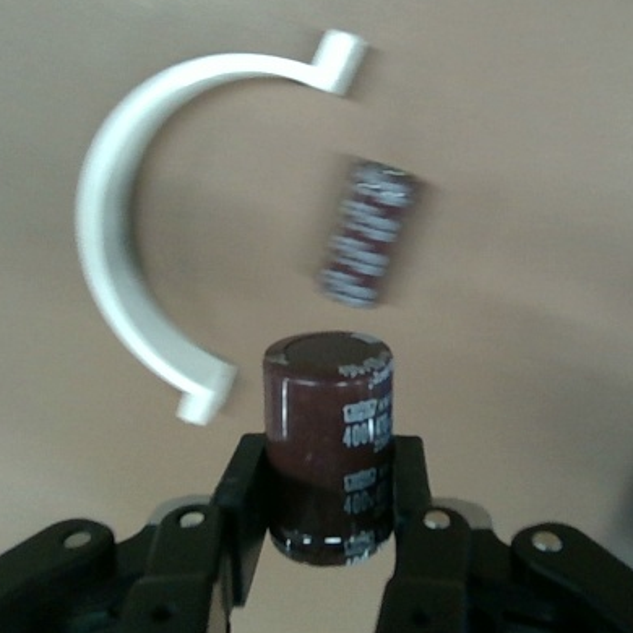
Prompt: To pick up the dark brown capacitor at [325, 378], how wide is it across? Tell me briefly.
Response: Probably around 1.1 inches.

Prompt: Work out how far the dark brown capacitor at [325, 378] is from the camera's viewpoint. Tell me briefly.
Response: That's 5.4 inches.

Prompt: What's the biggest dimension of the dark brown capacitor at [325, 378]? Tell me briefly.
Response: Roughly 2.1 inches at its longest.

